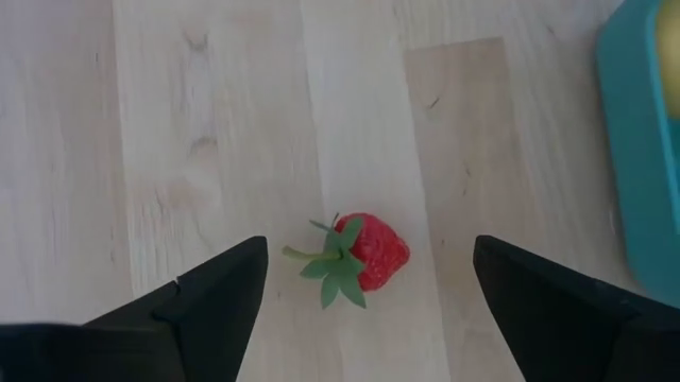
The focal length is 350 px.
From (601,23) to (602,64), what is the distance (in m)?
0.03

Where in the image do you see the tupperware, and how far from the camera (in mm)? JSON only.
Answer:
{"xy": [638, 159], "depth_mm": 132}

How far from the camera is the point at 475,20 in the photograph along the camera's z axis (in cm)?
16.1

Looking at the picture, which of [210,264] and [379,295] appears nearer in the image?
[210,264]

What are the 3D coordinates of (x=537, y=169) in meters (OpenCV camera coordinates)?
(0.088, -0.011, 0.155)

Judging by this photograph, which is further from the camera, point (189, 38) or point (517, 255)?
point (189, 38)

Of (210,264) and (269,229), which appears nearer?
(210,264)

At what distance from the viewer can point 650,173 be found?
0.13 m

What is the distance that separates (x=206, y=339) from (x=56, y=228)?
5.59 inches

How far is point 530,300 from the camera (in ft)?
0.26

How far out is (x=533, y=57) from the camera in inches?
6.24

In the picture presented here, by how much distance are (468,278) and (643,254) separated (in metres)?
0.07

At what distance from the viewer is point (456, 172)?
0.513 ft

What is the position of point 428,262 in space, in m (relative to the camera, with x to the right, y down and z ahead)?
(0.038, 0.031, 0.154)

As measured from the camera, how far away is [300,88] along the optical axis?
162 millimetres

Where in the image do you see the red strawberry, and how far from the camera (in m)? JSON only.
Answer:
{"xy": [367, 253], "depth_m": 0.127}

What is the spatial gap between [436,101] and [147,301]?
5.47 inches

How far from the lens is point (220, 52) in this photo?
0.16 meters

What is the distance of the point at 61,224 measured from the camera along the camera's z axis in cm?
16.1
